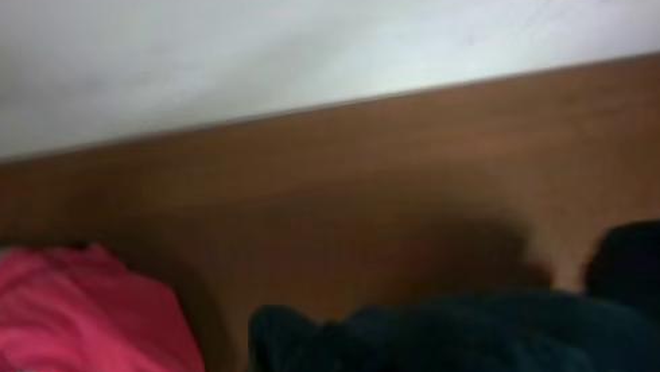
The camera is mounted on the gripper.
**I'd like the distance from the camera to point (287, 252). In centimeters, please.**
Approx. 61.8cm

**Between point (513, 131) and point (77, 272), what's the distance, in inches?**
Approx. 26.4in

